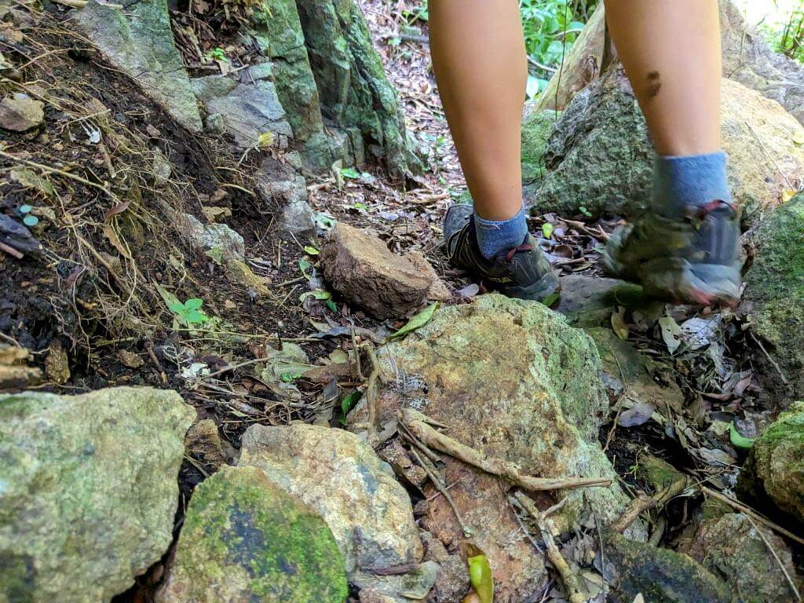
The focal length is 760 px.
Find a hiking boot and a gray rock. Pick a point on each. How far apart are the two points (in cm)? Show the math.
Hiking boot: at (681, 253), depth ≈ 85.7 cm
Gray rock: at (243, 107), depth ≈ 130.2 cm
Offset across the image ≈ 65.1 cm
Depth offset = 130.2 − 85.7 = 44.5 cm
Distance = √(offset across the image² + depth offset²) = √(65.1² + 44.5²) = 78.9 cm
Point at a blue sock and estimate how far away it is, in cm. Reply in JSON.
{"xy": [689, 180], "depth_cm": 86.7}
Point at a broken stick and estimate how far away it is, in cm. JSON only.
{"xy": [490, 462], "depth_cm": 74.0}
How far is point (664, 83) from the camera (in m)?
0.876
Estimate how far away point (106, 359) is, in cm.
76.6
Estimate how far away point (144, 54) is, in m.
1.120
